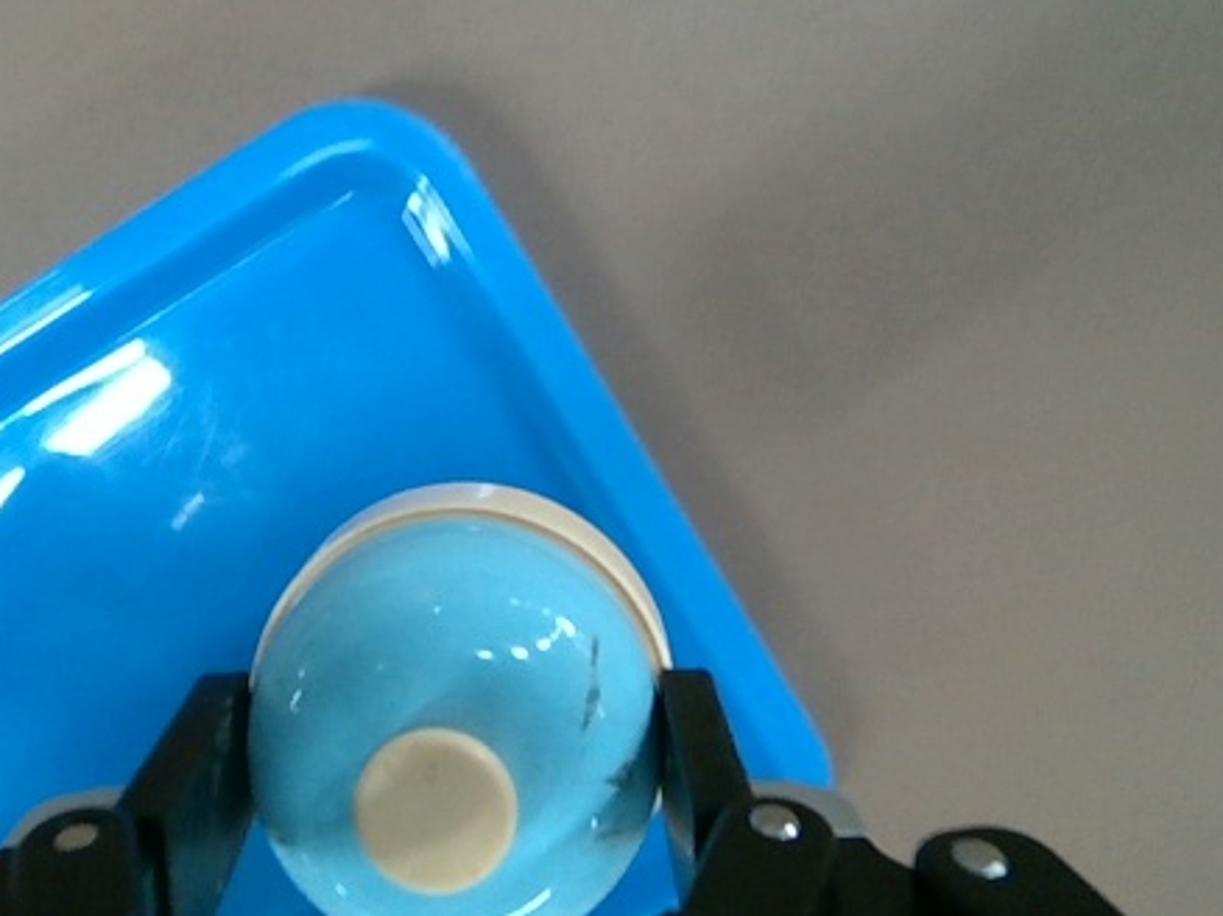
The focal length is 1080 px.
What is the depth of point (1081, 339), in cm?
32.7
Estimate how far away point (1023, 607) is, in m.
0.34
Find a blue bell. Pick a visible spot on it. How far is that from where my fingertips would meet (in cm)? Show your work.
Where the fingertips would meet: at (451, 719), depth ≈ 16.4 cm
Blue bell: at (453, 727), depth ≈ 12.9 cm
Ahead = object depth − fingertip depth = 12.9 − 16.4 = -3.5 cm
Right of the fingertips ≈ 0.3 cm
Down from the fingertips ≈ -1.2 cm
Straight-line distance = √(ahead² + right² + down²) = √((-3.5)² + 0.3² + (-1.2)²) = 3.7 cm
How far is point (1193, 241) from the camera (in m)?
0.32
